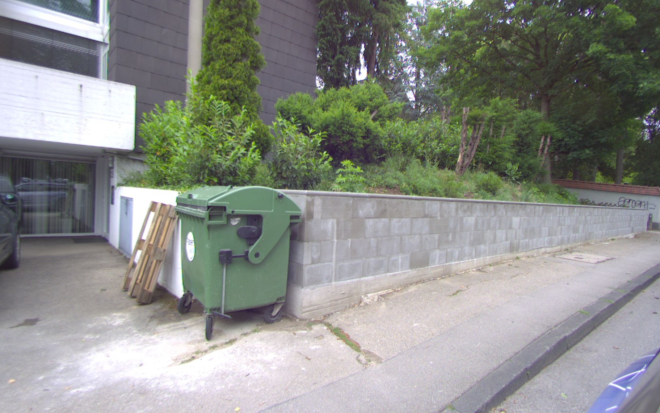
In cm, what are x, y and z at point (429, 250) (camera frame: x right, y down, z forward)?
(158, 67, 566)

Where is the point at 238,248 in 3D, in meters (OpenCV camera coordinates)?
(-0.90, 0.40, 3.52)

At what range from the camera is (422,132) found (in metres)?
11.4

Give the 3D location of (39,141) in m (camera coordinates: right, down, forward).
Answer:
(-5.58, -1.20, 6.94)

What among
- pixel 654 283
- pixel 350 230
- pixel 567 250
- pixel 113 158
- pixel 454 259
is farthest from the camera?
pixel 567 250

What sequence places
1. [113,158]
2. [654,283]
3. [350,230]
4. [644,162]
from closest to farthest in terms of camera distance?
[350,230], [654,283], [113,158], [644,162]

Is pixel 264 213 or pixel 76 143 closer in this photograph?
pixel 264 213

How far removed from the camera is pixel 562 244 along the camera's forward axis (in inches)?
379

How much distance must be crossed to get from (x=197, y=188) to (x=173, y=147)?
1389mm

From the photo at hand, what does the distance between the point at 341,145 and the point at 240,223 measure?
4137mm

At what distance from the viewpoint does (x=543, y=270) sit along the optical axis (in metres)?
6.64

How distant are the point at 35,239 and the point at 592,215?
15525mm

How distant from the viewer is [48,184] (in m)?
9.20

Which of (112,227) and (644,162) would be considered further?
(644,162)

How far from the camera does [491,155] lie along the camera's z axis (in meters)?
12.6

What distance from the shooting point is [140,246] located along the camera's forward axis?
4.95 m

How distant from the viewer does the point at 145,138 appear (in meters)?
7.24

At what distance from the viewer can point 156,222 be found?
4.75 metres

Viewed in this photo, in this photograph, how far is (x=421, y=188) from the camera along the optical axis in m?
7.73

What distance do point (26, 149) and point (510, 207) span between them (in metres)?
11.2

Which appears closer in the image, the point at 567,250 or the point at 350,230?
the point at 350,230

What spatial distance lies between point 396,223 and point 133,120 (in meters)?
6.13

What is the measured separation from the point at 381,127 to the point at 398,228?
391cm
